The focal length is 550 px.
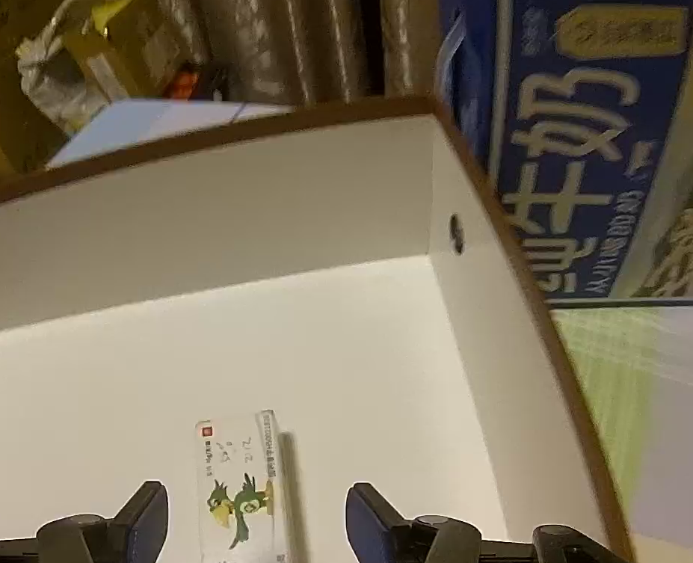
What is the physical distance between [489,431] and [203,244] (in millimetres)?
185

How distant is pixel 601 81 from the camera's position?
0.675ft

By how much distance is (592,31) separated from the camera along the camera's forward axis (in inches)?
7.43

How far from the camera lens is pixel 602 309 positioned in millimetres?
320

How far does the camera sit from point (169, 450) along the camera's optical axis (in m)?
0.274

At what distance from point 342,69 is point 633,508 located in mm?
1295

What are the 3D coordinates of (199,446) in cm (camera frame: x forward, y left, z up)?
(24.8, 6.8, -7.7)

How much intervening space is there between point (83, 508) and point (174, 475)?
5.4 centimetres

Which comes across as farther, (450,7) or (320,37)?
(320,37)

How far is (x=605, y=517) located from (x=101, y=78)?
3.250ft

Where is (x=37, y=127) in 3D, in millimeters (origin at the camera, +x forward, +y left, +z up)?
(991, 611, 337)

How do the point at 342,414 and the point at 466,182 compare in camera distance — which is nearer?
the point at 466,182

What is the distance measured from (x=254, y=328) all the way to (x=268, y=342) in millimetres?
14

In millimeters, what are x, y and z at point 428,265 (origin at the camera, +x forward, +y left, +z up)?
(344, -51, 11)

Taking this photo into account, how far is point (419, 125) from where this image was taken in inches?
10.79

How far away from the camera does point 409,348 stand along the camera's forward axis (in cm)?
30.9

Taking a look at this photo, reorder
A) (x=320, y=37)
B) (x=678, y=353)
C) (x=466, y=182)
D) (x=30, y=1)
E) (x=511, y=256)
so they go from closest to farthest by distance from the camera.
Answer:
(x=511, y=256)
(x=466, y=182)
(x=678, y=353)
(x=30, y=1)
(x=320, y=37)

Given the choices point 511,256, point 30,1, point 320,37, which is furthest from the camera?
point 320,37

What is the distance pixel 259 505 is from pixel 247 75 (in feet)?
5.111

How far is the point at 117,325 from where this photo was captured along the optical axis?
33.1 cm

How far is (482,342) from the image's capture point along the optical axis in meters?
0.257

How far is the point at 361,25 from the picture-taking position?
128.0cm
